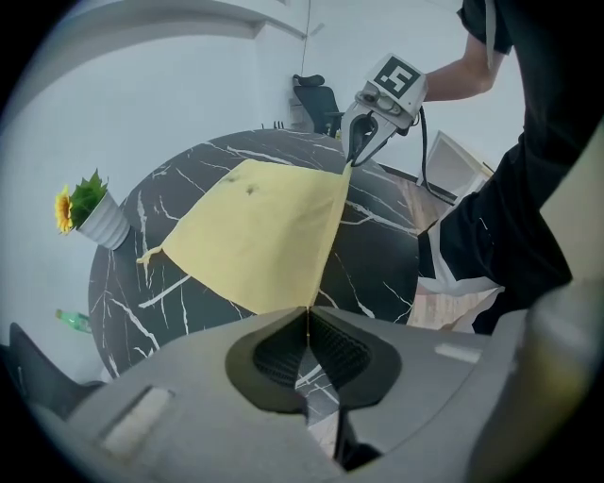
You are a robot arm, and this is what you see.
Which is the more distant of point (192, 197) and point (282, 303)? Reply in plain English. The farther one is point (192, 197).
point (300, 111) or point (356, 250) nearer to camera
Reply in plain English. Point (356, 250), it seems.
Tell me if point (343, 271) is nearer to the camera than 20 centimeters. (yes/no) yes
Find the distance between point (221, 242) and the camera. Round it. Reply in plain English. It's about 18 centimeters away.
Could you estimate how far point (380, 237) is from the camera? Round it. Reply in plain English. Depth: 19 centimeters.
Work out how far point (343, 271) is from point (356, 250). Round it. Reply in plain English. Close to 4 centimeters.
